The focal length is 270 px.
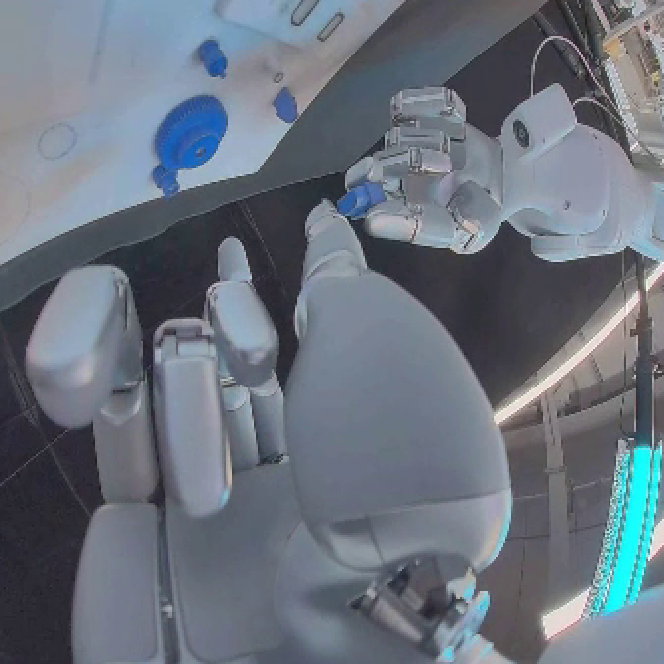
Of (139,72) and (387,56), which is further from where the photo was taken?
(387,56)

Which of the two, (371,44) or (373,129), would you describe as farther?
(373,129)

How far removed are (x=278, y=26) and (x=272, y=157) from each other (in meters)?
0.21

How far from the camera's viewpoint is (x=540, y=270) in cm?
87.6

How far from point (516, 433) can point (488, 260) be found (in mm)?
2284

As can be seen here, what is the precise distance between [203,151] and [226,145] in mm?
63

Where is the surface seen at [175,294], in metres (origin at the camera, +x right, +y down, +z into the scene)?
(-0.463, -0.084, 0.703)

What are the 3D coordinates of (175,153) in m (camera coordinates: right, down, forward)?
(-0.114, -0.105, 0.156)

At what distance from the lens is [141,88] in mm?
102

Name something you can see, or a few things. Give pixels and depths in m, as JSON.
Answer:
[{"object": "gear", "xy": [191, 133], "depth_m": 0.150}]

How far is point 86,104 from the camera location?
0.08 m

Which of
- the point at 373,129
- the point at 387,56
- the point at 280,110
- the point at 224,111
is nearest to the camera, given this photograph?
the point at 224,111

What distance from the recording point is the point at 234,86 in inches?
6.24

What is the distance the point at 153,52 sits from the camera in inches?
3.48

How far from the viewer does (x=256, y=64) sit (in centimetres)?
15.2

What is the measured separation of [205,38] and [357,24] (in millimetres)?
134

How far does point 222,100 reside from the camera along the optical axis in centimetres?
16.4

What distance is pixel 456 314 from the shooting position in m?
0.97
